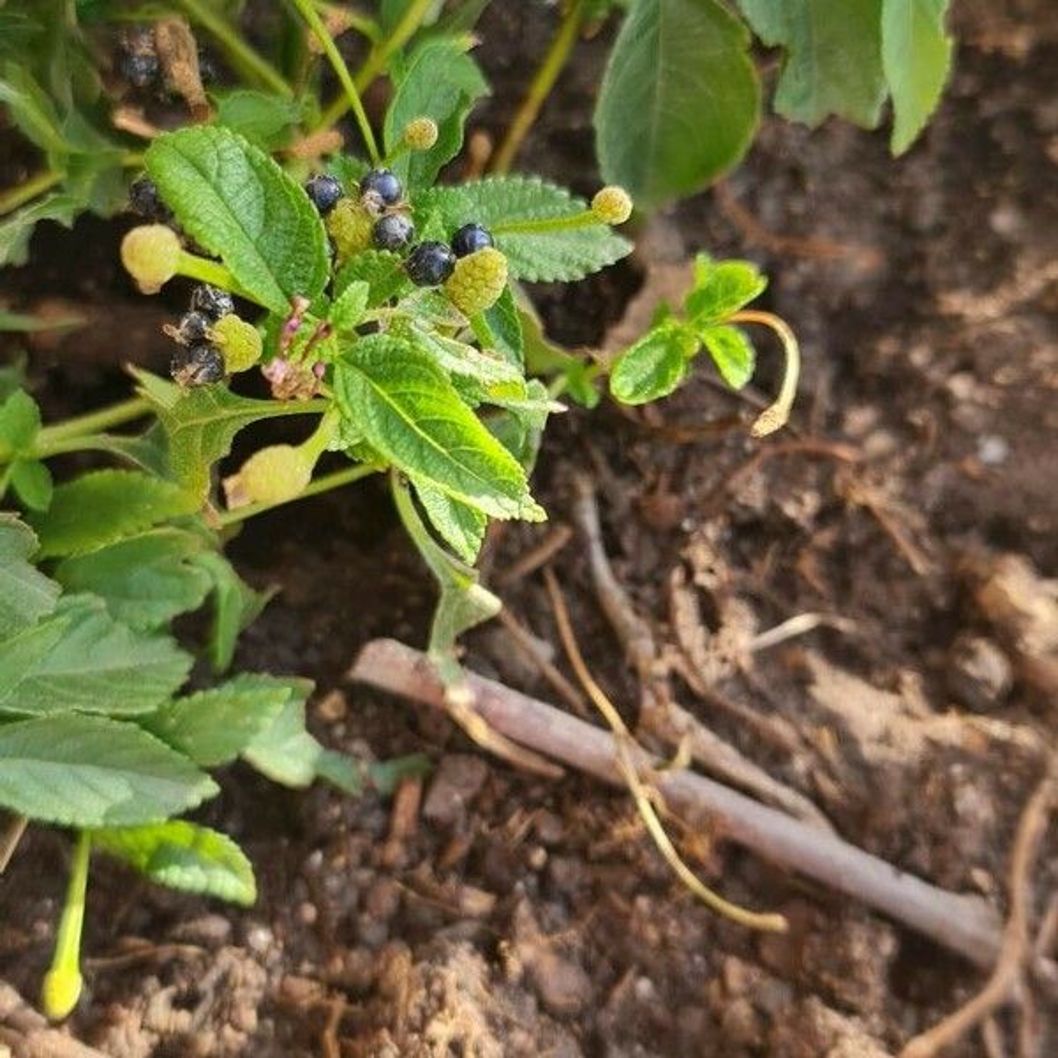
I need to know: is the plant stem at column 69, row 940 over 200 millimetres from the camera? True or false?
Answer: True
Is the green leaf at column 528, row 242 farther from the camera than the hairy leaf at column 427, row 427, or is it the other way around?
Answer: green leaf
Q: distance between the hairy leaf at column 427, row 427 and the spot at pixel column 997, row 660 (millimetres)? Leave out the unit.
Answer: 154
Find the real distance, not the image one, between the spot at pixel column 60, row 360 and the green leaf at column 528, row 242. Use millimetres. Leave out the unit.
Answer: 108
What depth would a depth sensor at the camera report for the berry cluster at column 200, row 337 (millimetres)? Leave out the unit.
Answer: 233
How much is the distance from the fallen stick at column 704, row 803 to the plant stem at column 69, row 940 (millimetres)? Leave out the unit.
Answer: 104
Depth of the spot at pixel column 60, row 360 from the viewer (millimetres)? Leave out the unit.
Answer: 337
Pick the farther one: the spot at pixel column 843, row 184 or the fallen stick at column 704, row 803.
Answer: spot at pixel column 843, row 184
